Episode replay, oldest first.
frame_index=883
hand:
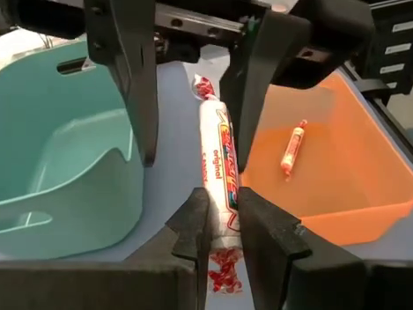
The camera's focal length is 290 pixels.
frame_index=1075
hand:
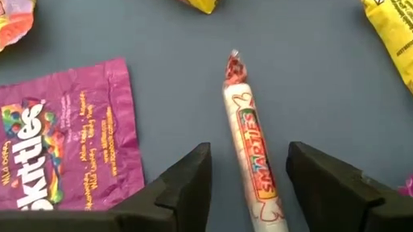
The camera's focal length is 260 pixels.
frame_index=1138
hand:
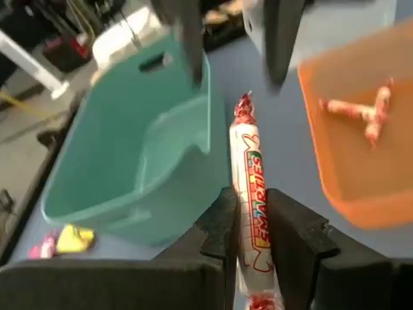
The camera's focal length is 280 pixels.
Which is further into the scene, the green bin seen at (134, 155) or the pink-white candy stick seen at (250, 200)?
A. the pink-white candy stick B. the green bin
B
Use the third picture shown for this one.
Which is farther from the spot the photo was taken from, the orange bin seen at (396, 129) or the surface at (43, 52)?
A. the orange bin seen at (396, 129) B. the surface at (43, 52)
B
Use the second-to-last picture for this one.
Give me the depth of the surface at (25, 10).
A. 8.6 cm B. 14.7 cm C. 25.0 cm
B
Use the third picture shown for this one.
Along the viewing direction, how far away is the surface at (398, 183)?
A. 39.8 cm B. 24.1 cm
B
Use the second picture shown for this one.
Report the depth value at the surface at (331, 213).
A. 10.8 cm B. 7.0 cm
B
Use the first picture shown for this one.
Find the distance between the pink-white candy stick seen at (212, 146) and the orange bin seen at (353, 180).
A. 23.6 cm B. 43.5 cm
A
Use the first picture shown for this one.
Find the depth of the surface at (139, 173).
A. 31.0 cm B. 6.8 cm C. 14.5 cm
A
